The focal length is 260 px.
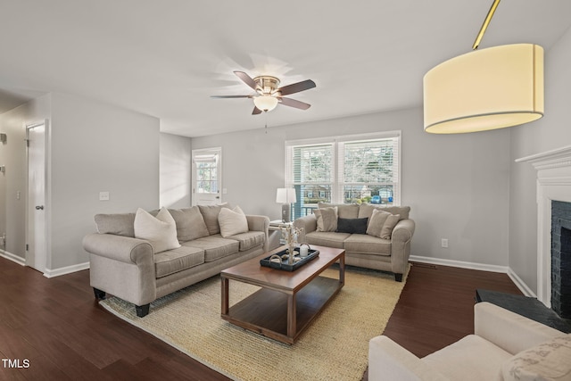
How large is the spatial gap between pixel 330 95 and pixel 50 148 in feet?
12.9

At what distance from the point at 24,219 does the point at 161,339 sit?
12.4ft

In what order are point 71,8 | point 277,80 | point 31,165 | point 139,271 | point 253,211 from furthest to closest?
point 253,211 > point 31,165 > point 277,80 > point 139,271 > point 71,8

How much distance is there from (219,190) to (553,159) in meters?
5.84

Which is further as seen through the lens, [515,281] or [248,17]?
[515,281]

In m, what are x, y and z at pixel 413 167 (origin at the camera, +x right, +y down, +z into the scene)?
(2.11, -0.38, 4.36)

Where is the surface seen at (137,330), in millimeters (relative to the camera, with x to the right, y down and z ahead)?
(-1275, 1210, 2285)

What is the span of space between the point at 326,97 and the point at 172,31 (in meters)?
2.25

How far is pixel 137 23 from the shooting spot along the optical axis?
84.5 inches

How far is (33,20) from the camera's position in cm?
212

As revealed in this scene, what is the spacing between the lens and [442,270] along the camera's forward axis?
152 inches

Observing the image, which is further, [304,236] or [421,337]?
[304,236]

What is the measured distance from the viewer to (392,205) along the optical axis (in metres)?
4.51

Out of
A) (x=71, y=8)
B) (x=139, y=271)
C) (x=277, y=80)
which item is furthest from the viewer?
(x=277, y=80)

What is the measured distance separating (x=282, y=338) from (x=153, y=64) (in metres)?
2.98

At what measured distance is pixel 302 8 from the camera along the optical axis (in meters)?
1.97

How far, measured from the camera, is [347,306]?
2736mm

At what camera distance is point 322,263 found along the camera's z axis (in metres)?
2.66

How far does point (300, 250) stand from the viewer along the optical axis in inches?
111

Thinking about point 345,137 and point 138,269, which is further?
point 345,137

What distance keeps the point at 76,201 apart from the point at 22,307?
161 centimetres

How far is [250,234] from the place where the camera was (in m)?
4.05

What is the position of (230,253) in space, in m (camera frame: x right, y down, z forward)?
(-0.73, 0.84, 3.51)
